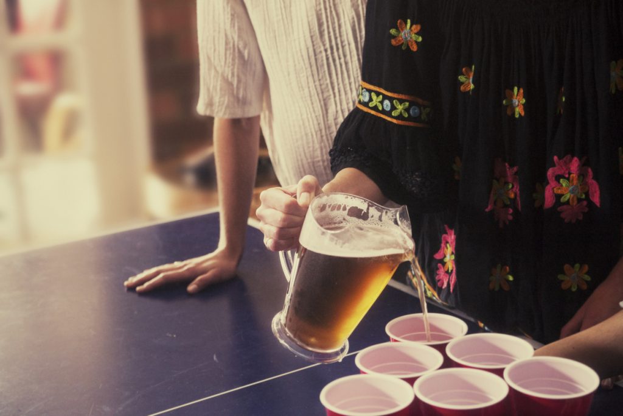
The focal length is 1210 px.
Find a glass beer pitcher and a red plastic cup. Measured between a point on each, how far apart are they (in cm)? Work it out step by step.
Glass beer pitcher: at (338, 272), depth ≈ 131.1 cm
Red plastic cup: at (398, 360), depth ≈ 131.8 cm
Difference across the image ≈ 11.6 cm
Depth difference = 131.8 - 131.1 = 0.7 cm
Distance = √(difference across the image² + depth difference²) = √(11.6² + 0.7²) = 11.6 cm
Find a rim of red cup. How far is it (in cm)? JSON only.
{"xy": [553, 359], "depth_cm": 124.0}
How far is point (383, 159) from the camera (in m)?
1.68
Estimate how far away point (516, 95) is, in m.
1.61
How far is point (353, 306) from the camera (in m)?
1.34
